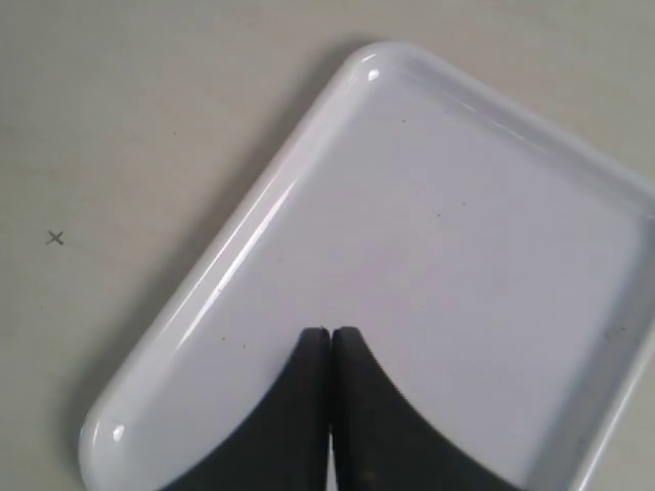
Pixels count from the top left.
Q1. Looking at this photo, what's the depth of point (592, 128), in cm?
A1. About 27.8cm

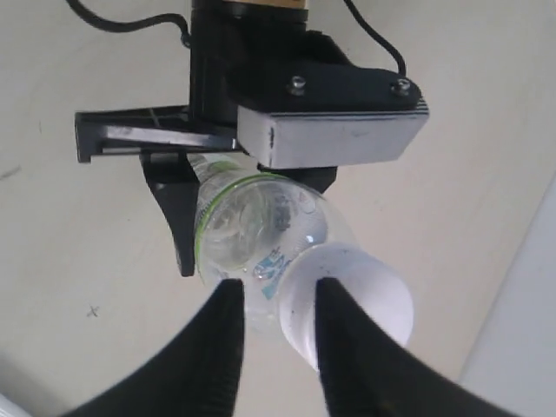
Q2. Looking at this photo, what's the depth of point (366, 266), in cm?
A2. About 12.1cm

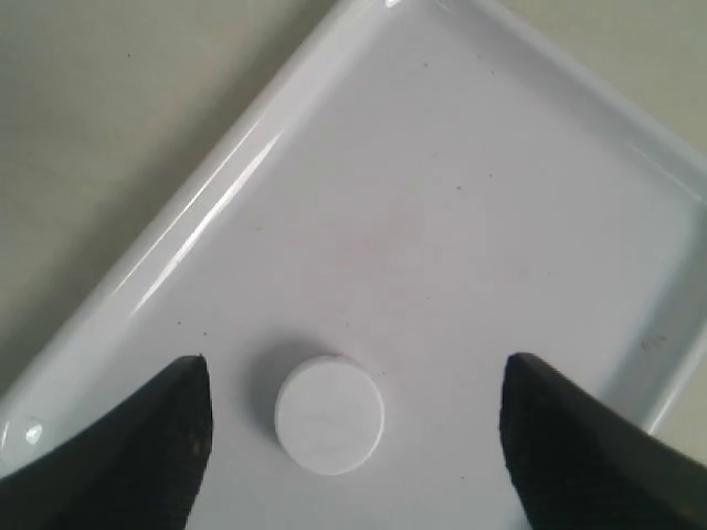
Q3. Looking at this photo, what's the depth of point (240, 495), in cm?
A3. About 20.7cm

